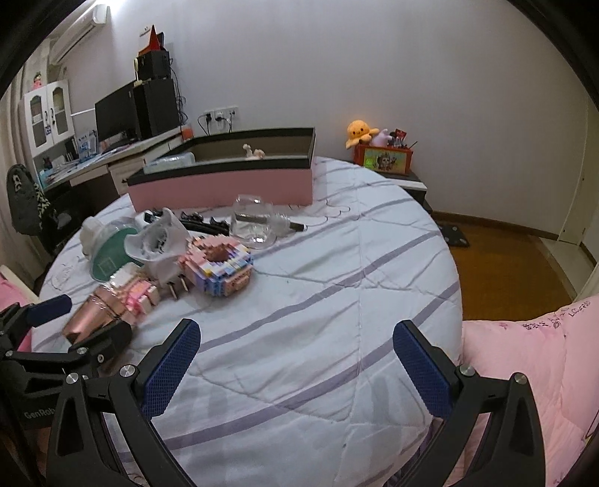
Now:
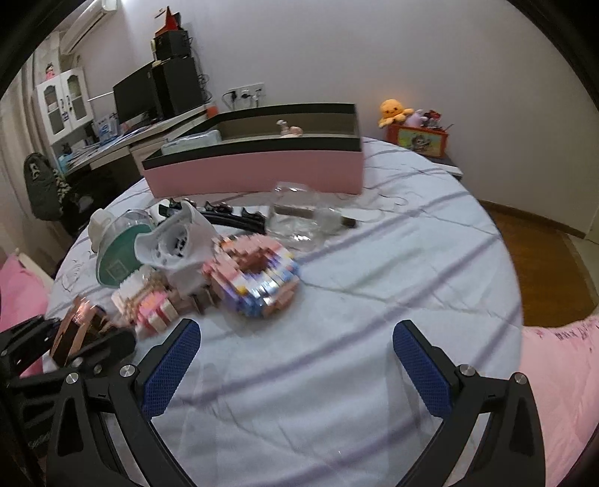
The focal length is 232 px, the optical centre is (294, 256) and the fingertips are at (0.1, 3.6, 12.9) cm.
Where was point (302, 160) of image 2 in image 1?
[260, 178]
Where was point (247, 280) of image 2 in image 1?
[212, 265]
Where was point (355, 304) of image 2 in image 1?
[297, 284]
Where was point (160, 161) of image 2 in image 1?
[141, 179]
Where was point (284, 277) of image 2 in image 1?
[241, 264]
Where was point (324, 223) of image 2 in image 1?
[276, 227]
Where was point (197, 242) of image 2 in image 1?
[174, 241]
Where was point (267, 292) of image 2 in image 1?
[226, 273]
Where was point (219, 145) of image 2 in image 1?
[193, 167]
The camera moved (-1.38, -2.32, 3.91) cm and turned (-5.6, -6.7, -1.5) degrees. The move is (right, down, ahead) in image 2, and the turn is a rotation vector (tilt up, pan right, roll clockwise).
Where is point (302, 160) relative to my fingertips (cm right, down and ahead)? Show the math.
Match in image 1: (260, 178)
Lens distortion: too large to triangulate
Depth ≈ 20.3 cm
Right of the camera ≈ 0.7 cm
Down from the camera ≈ -9.0 cm
Offset = (right, down, depth) - fingertips = (0.7, -9.0, 20.3) - (0.1, 3.6, 12.9) = (0.6, -12.6, 7.4) cm
Between the fingers? no
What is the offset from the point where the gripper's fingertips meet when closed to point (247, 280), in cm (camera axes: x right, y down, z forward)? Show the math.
Match in image 1: (212, 265)
Lens distortion: small
With the camera's turn undone = (212, 265) rotated by (5.6, 6.7, 1.5) degrees = (241, 241)
Shift in y = 241 - 280 = -39 px
Pixels from centre = 241 - 256 = -15 px
Depth = (focal length × move down - pixels from centre × move ahead) / shift = (232 × (-2.32) - (-15) × 3.91) / (-39) = (-538.24 - (-58.65)) / (-39) = -479.59 / (-39) = 12.3 cm
Right of the camera = (x - centre x) × depth / focal length = (247 - 294) × 12.3 / 232 = -2.5 cm
Down from the camera = (y - centre y) × depth / focal length = (280 - 256) × 12.3 / 232 = 1.3 cm
Offset = (right, down, depth) - fingertips = (-2.5, 1.3, 12.3) - (0.1, 3.6, 12.9) = (-2.6, -2.3, -0.6) cm
Between the fingers? no
